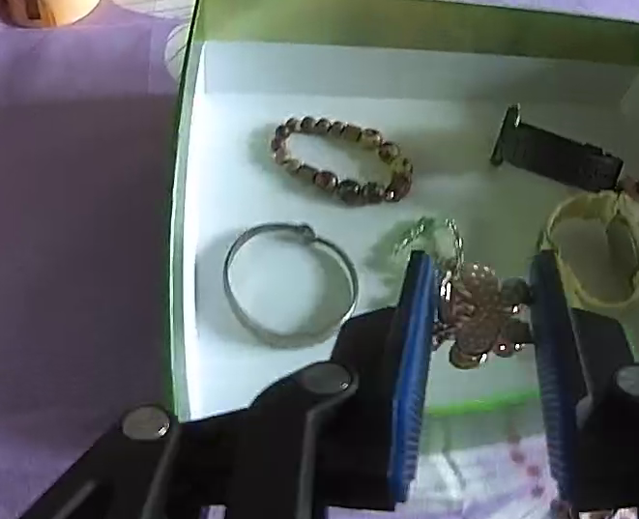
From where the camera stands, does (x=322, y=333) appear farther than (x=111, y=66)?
No

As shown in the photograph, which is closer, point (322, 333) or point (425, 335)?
point (425, 335)

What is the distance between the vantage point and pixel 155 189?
284 millimetres

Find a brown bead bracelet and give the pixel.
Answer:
[340,161]

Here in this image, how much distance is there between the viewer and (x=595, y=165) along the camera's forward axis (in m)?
0.268

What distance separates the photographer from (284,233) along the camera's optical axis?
278 mm

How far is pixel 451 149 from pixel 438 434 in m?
0.177

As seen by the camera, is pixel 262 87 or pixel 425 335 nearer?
pixel 425 335

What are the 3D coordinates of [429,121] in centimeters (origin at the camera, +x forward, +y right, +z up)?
(32.5, 6.2, 7.8)

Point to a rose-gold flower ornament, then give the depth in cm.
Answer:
(480, 311), 12.3 cm

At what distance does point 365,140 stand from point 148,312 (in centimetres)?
14.1

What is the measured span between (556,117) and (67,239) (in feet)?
0.941

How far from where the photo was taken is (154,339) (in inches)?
9.69

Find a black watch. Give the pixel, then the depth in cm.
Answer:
(558, 157), 27.2 cm

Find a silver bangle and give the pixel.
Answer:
[287, 282]

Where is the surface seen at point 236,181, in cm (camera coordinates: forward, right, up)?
(29.0, -4.1, 3.7)

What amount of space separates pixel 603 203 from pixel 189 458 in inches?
9.93

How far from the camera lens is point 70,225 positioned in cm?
26.7

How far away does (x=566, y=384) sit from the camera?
0.268 feet

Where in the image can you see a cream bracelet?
(606, 258)

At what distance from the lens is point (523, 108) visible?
33.7 cm

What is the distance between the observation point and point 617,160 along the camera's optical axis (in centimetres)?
27.1
